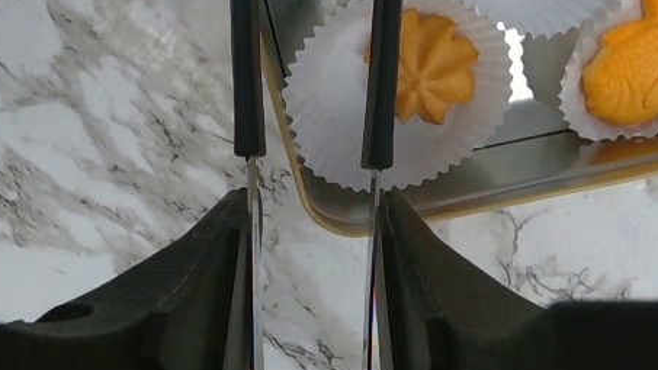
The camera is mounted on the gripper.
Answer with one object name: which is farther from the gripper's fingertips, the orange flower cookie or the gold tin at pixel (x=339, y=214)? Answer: The orange flower cookie.
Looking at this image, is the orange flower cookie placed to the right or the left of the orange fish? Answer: Left.
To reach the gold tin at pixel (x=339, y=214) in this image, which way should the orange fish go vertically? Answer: Down.
